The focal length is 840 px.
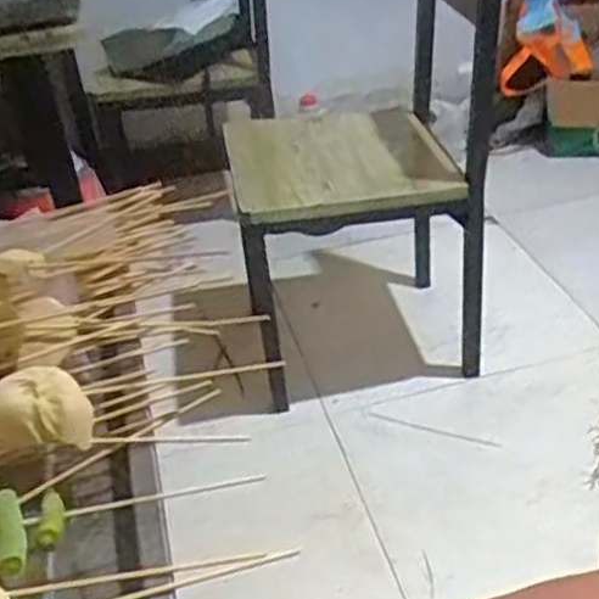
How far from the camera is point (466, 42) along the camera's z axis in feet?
7.42

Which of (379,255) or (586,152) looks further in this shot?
(586,152)

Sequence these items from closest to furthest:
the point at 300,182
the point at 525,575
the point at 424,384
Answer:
the point at 525,575 < the point at 300,182 < the point at 424,384

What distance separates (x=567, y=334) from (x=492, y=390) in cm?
21.0

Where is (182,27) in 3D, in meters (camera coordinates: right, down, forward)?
(-0.232, -0.541, 1.692)

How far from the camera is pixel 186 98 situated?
70.21 inches

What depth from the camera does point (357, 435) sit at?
1466 millimetres

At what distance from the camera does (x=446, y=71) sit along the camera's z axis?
2235 mm

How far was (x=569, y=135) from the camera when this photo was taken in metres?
2.24

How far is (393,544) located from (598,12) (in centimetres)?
159.9

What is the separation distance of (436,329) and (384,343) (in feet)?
0.73

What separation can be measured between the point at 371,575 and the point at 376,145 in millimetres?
768

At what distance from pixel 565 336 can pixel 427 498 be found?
1.589 ft

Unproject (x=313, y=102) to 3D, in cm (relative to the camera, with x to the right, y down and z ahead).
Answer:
(3.4, -46.9, 200.8)

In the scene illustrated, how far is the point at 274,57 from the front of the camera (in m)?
2.00

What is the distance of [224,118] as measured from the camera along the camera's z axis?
1.93 metres

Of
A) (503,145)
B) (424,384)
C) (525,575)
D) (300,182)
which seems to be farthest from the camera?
(503,145)

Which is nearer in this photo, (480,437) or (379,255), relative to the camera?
(480,437)

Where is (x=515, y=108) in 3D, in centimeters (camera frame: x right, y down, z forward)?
(56.7, -50.1, 217.1)

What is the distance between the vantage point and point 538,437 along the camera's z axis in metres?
1.46

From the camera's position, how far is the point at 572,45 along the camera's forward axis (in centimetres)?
215.9

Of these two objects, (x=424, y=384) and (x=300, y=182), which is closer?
(x=300, y=182)

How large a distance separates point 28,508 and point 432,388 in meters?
1.28
